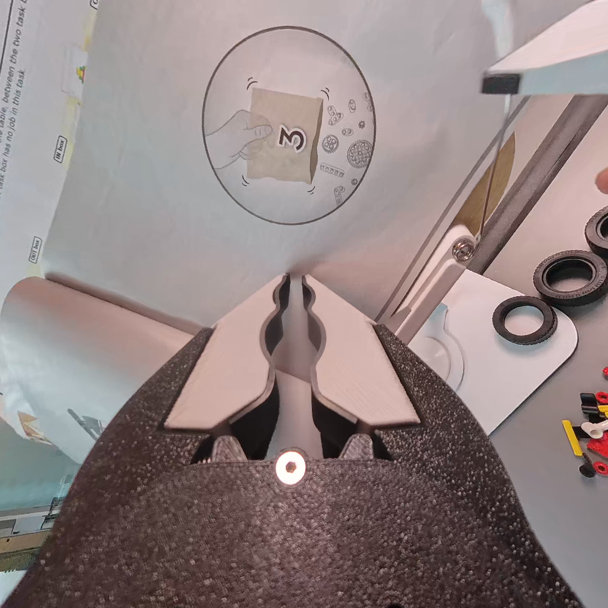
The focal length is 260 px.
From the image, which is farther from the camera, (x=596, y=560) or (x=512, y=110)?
(x=596, y=560)

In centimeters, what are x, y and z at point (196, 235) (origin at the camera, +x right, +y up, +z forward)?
(-5.9, 3.8, 14.0)

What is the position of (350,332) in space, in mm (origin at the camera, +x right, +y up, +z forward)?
(17, -10, 93)

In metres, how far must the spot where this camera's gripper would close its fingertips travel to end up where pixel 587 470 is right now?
0.240

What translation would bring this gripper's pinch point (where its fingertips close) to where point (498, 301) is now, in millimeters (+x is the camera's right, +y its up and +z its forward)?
(194, -12, 101)

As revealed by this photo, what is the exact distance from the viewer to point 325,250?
0.142m

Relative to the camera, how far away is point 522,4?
98 millimetres

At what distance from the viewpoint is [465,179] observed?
132 mm

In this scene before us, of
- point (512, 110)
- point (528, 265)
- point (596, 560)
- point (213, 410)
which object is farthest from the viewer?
point (528, 265)

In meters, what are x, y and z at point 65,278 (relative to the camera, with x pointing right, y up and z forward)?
(-0.136, 0.014, 0.146)

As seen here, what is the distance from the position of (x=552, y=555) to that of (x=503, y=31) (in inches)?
12.73

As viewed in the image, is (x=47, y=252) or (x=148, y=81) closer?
(x=148, y=81)

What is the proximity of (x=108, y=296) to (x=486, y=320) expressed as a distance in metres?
0.317

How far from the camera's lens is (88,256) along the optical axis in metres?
0.142

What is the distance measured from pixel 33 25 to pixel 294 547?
0.750 ft

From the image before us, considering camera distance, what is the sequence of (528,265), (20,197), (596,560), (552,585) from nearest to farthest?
(552,585)
(20,197)
(596,560)
(528,265)

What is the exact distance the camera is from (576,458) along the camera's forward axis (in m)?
0.189

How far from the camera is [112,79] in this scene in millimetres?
125

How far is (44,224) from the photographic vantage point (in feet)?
0.467

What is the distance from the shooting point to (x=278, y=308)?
0.349 ft

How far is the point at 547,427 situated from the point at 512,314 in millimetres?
96

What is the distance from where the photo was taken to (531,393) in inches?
8.63

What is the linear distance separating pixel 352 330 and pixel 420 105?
11.4cm

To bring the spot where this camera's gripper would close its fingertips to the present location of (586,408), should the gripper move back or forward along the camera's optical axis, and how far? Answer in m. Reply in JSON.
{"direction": "forward", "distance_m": 0.036}

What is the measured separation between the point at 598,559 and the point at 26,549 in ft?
22.387

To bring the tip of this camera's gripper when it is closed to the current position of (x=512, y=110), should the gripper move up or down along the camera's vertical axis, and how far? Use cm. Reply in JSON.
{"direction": "up", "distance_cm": 7.2}
